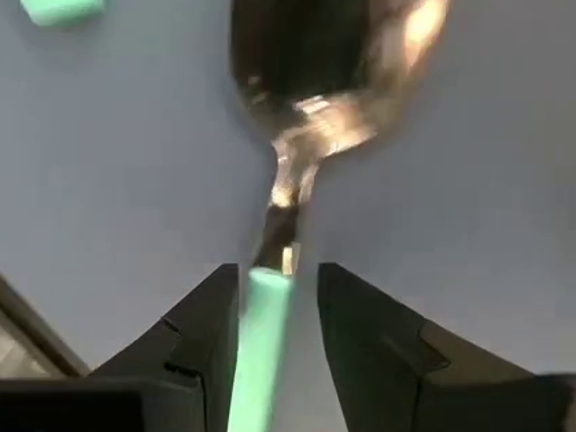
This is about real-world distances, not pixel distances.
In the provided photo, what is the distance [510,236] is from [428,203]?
0.064ft

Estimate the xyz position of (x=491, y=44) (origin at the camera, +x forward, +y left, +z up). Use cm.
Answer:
(9.2, -4.0, 3.4)

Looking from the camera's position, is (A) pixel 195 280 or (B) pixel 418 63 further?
(A) pixel 195 280

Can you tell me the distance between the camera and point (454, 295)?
0.114 meters

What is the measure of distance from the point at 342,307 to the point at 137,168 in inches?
2.60

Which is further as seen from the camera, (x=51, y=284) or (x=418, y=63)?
(x=51, y=284)

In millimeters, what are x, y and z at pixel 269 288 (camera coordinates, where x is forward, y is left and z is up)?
(117, 5, -19)

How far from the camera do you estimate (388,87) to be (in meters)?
0.093

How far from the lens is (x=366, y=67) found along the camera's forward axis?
3.62 inches

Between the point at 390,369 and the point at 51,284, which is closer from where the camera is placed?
the point at 390,369

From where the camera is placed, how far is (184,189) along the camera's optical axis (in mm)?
118

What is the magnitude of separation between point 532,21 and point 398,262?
2.28 inches

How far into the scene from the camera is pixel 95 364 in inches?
5.84

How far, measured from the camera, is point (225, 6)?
0.323 ft

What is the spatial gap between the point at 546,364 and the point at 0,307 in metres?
0.167

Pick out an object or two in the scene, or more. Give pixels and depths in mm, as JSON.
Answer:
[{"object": "teal-handled spoon", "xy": [283, 147], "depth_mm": 102}]

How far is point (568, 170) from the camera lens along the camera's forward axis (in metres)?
0.099

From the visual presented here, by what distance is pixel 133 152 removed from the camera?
117 millimetres
